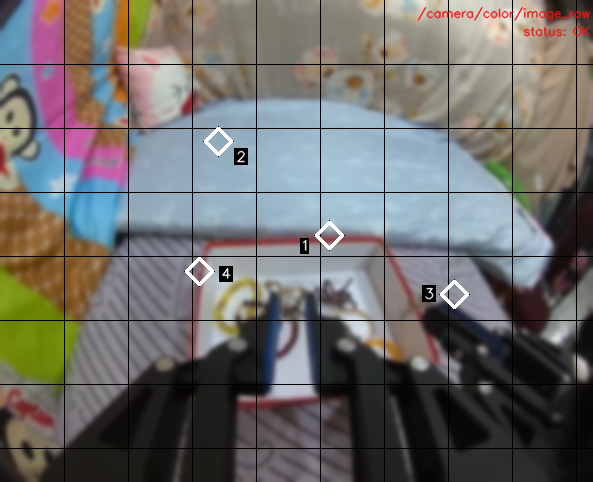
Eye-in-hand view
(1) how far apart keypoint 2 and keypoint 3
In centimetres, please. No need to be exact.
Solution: About 64 cm apart.
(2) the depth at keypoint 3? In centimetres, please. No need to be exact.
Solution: About 32 cm.
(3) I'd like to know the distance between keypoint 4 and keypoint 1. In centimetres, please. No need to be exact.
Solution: I get 20 cm.
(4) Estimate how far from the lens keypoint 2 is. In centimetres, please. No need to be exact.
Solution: Maybe 57 cm.
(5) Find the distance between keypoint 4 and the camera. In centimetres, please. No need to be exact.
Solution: Roughly 31 cm.
